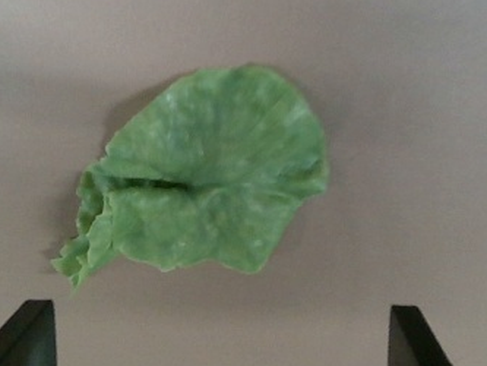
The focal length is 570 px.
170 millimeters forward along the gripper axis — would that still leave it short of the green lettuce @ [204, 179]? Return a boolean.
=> False
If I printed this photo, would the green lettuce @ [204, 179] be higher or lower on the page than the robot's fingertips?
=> Higher
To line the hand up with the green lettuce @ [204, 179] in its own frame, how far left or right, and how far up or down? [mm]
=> Left by 17 millimeters / up by 21 millimeters
